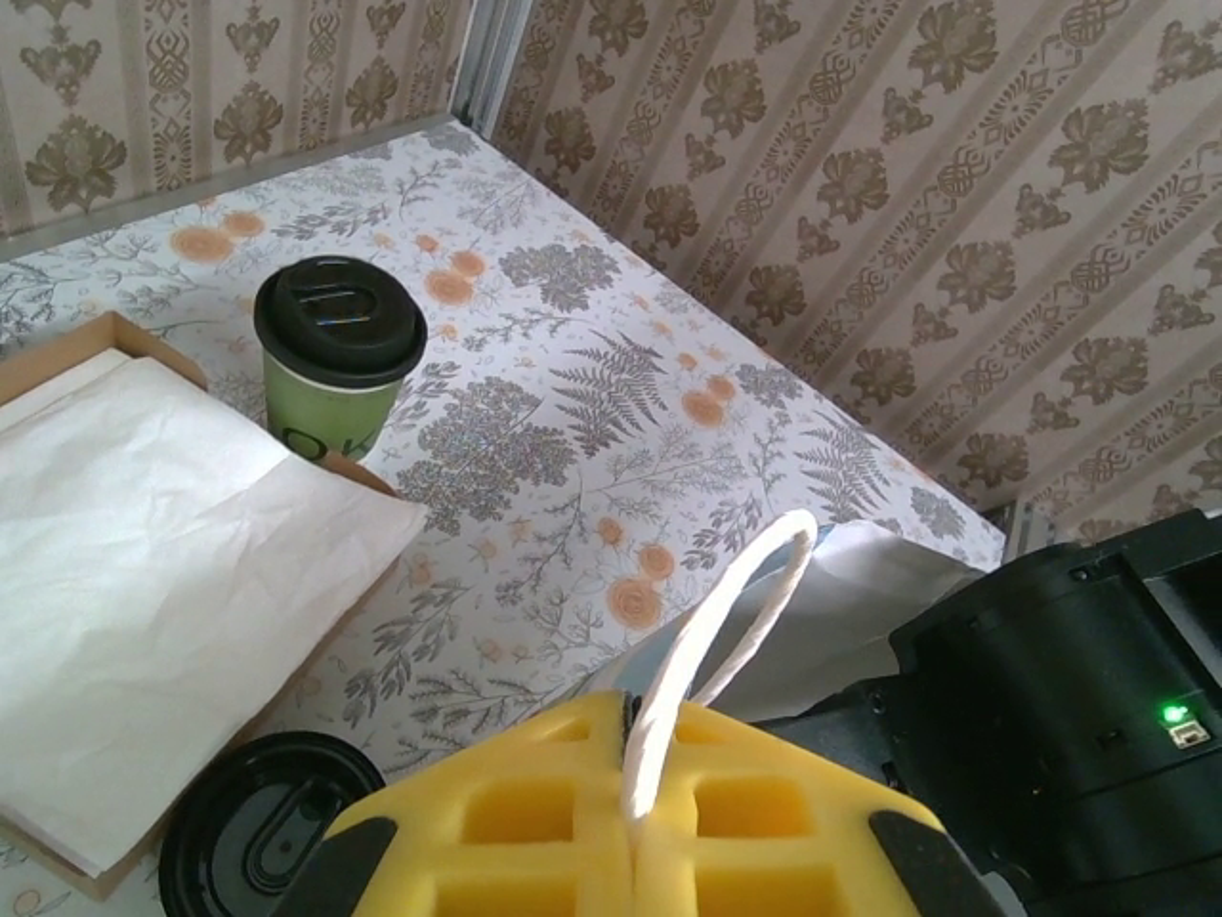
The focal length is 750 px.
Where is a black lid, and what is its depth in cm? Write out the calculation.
Pixel: (337, 319)
Edges: (254, 321), (424, 321)
Size in pixels = 424 - 254 = 170 px
Real size ≈ 8.7 cm
Depth = focal length × real size / size in pixels = 750 × 8.7 / 170 = 38.4 cm
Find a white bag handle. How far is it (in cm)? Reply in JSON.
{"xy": [646, 746], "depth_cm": 7.3}
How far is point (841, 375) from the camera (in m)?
0.797
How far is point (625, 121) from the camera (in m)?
0.770
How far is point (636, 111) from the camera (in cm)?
75.9
